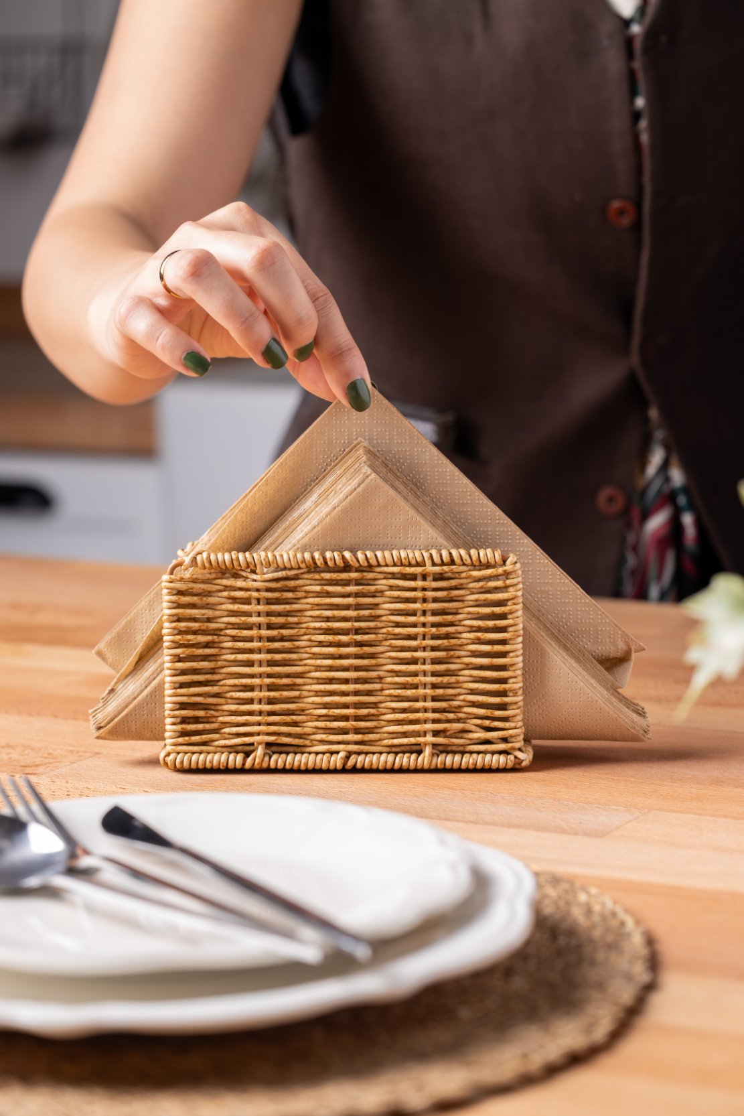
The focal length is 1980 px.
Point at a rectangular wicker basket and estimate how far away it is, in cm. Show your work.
Location: (345, 661)
Endpoints: (167, 661), (519, 661)
Size in pixels = 519 − 167 = 352 px
True size ≈ 14.8 cm
Depth = focal length × true size ÷ size in pixels = 1980 × 14.8 ÷ 352 = 83.2 cm
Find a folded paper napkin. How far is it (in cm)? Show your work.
Location: (395, 514)
Endpoints: (189, 544), (640, 648)
Size in pixels = √((640 − 189)² + (648 − 544)²) = 463 px
True size ≈ 19.8 cm
Depth = focal length × true size ÷ size in pixels = 1980 × 19.8 ÷ 463 = 84.7 cm
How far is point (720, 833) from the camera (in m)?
0.766
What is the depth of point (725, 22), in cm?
122.1
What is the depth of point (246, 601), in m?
0.831
